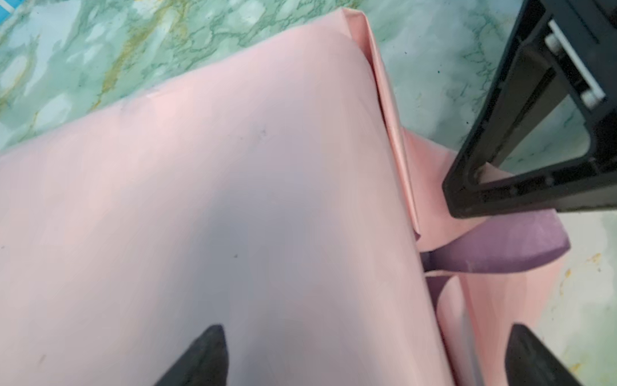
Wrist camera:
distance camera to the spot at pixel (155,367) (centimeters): 13.8
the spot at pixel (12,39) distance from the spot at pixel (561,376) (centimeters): 44.5
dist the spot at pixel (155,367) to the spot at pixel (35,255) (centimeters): 7.0
